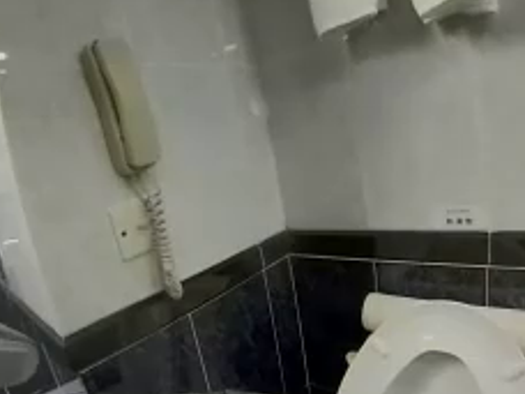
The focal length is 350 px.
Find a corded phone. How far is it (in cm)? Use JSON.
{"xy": [111, 70], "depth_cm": 48.6}
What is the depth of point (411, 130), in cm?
59.9
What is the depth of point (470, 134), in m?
0.528
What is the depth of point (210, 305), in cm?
69.3
